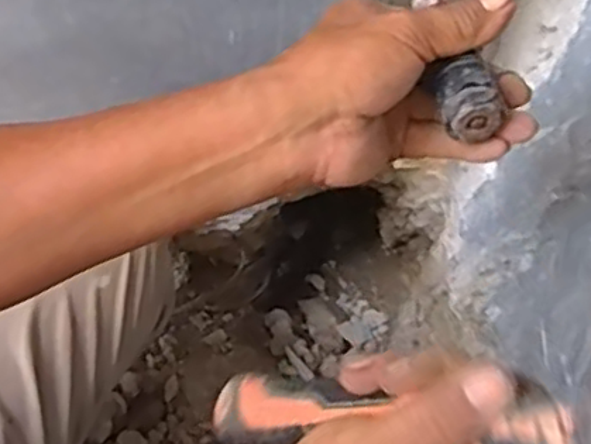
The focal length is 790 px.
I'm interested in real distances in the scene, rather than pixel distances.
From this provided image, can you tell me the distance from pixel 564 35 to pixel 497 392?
394 millimetres

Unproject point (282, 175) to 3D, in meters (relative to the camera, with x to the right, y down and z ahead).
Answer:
(-0.006, -0.022, 0.373)

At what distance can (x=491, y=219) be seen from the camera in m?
0.755

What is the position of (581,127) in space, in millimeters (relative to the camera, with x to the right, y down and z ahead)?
(199, -66, 555)

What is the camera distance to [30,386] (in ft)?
1.995

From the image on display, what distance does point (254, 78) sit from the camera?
362 millimetres

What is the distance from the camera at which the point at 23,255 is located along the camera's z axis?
0.358 m

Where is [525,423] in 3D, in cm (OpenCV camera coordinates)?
(8.1, 7.1, 28.4)

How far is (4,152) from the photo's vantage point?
354 mm

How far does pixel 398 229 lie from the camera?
1.023 m

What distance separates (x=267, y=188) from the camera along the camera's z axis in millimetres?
376

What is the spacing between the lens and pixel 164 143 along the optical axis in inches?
14.09

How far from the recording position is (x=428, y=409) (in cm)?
29.5
